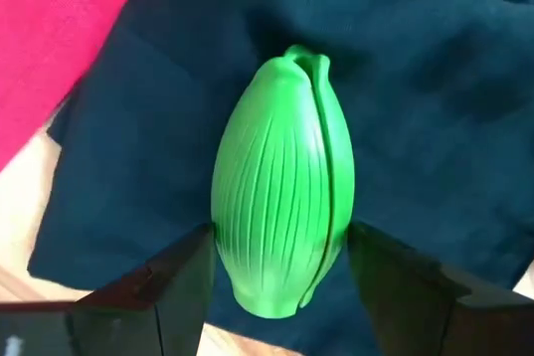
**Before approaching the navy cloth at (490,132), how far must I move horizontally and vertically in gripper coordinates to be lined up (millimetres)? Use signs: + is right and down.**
(+79, -30)

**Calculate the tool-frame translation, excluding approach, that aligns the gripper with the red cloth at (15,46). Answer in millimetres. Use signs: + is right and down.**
(-92, -60)

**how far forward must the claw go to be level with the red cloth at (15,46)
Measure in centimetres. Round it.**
2

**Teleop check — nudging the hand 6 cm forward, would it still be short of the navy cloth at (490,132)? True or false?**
false

